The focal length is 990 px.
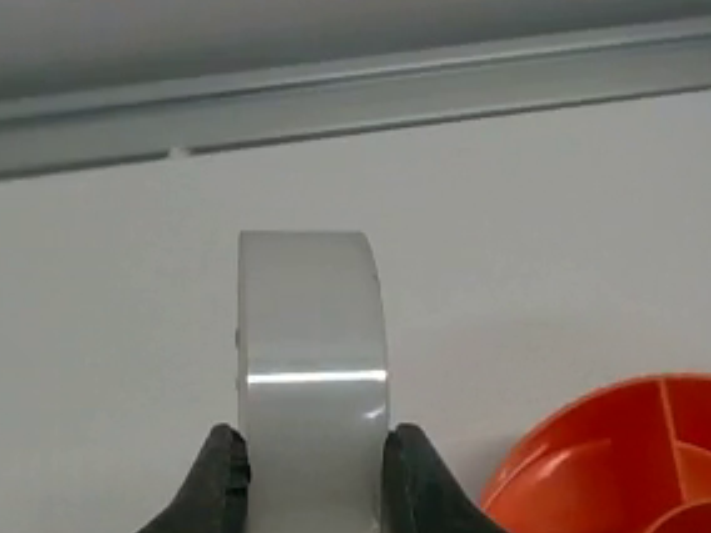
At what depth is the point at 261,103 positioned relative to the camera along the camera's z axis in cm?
47.7

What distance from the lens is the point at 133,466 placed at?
1.293 feet

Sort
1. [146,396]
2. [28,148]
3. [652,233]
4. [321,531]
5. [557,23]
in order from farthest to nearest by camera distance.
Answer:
[557,23] > [28,148] > [652,233] > [146,396] > [321,531]

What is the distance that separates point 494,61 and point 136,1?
0.17 metres

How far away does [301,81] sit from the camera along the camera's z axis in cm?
48.3

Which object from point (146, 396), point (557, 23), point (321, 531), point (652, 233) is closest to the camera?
point (321, 531)

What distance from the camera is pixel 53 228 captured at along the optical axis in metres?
0.44

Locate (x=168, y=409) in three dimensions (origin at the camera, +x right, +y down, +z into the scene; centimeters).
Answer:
(-7.7, 5.9, 40.4)

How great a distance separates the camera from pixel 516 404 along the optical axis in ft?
1.32

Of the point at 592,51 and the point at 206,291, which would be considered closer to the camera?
the point at 206,291

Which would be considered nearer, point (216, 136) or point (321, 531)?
point (321, 531)

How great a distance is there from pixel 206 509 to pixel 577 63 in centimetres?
41.7

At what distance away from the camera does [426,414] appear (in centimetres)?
40.2

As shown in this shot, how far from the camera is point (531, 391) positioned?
406 mm

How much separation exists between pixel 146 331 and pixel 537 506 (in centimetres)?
18.2

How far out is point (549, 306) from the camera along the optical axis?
421mm

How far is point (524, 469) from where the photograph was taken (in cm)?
32.5

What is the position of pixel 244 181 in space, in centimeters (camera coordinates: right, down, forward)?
(-5.1, -3.8, 44.7)

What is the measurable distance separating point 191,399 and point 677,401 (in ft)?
0.63

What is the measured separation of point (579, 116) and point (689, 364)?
4.94 inches

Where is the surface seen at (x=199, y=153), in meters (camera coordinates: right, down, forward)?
(-0.074, -0.053, 0.465)

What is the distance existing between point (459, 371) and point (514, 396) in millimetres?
25
